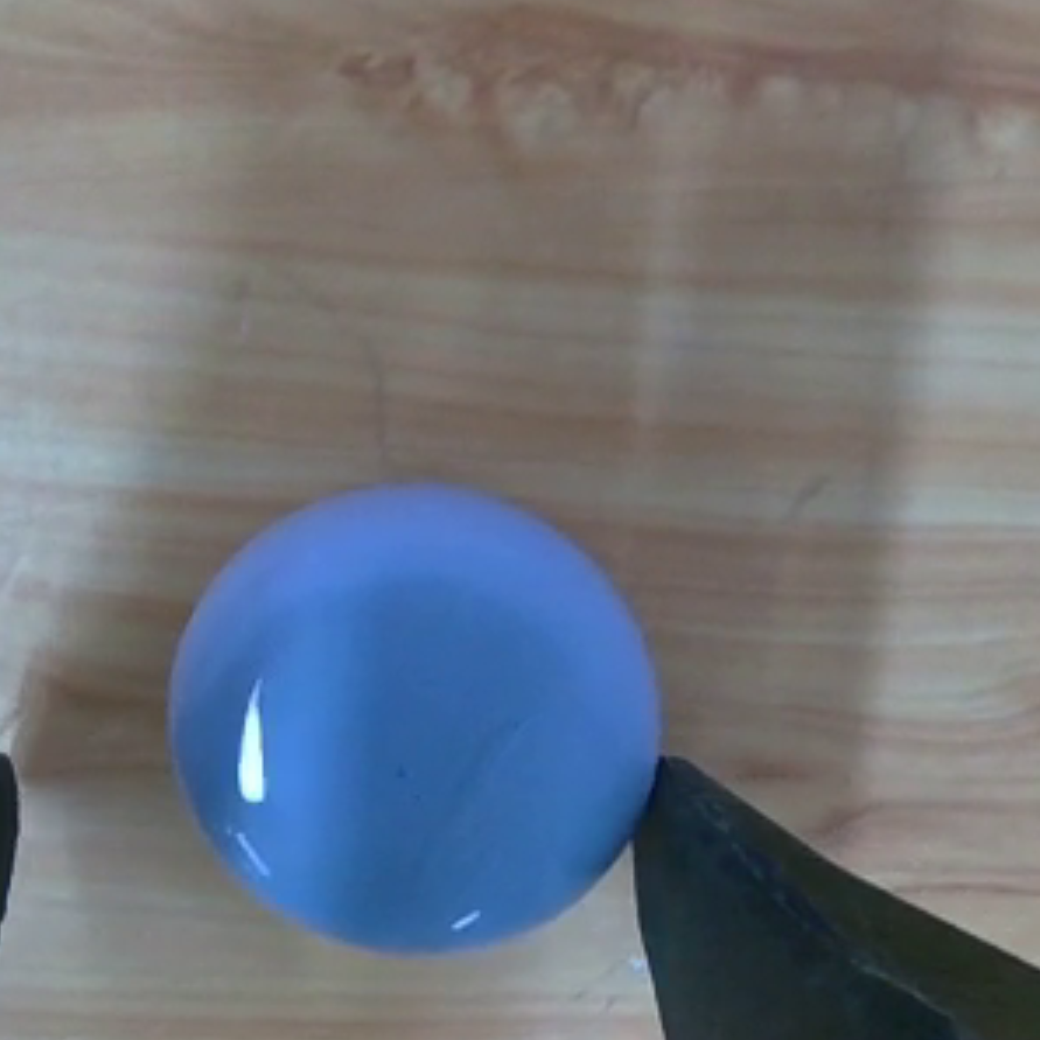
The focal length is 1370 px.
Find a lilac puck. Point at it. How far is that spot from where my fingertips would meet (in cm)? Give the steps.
Where the fingertips would meet: at (319, 794), depth ≈ 14.9 cm
Lilac puck: at (414, 702), depth ≈ 12.8 cm
Forward = object depth − fingertip depth = 12.8 − 14.9 = -2.1 cm
Right of the fingertips ≈ 1.0 cm
Down from the fingertips ≈ -1.1 cm
Straight-line distance = √(forward² + right² + down²) = √((-2.1)² + 1.0² + (-1.1)²) = 2.6 cm
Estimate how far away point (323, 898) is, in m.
0.135
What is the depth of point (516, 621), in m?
0.127
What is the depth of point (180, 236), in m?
0.135
